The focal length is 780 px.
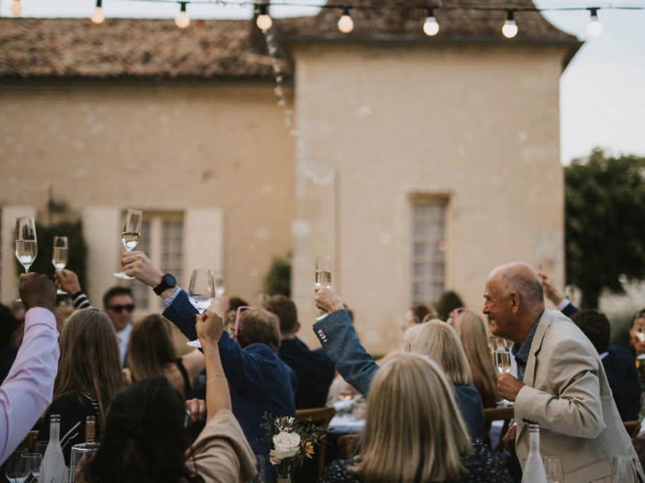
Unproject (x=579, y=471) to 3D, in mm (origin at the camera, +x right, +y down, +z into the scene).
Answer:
(1123, 1005, 3381)

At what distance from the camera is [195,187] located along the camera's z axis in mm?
14214

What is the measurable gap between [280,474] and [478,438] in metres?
0.93

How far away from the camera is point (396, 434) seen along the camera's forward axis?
2286 mm

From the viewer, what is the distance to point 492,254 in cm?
1242

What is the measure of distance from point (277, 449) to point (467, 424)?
88 cm

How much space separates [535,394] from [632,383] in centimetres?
228

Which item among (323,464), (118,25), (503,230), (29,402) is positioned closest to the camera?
(29,402)

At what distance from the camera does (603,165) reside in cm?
2766

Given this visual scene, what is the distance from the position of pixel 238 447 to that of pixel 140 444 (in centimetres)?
38

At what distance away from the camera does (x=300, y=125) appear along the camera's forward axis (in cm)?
1260

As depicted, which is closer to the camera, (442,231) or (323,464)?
(323,464)

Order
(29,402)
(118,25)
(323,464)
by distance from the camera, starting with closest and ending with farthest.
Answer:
(29,402) < (323,464) < (118,25)

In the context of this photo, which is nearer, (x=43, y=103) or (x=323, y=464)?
(x=323, y=464)

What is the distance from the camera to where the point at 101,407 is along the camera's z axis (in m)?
3.92

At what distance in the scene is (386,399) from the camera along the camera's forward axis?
2.32 metres

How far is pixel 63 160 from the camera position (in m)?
14.3

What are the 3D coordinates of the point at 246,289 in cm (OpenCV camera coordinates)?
(-138, 87, 1411)

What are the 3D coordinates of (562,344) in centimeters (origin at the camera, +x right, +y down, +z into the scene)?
(105, 45, 338)

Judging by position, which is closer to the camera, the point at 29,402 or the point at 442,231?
the point at 29,402

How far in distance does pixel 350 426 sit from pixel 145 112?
9.93 m

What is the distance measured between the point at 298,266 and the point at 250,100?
12.1 ft

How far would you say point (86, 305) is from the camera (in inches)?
197
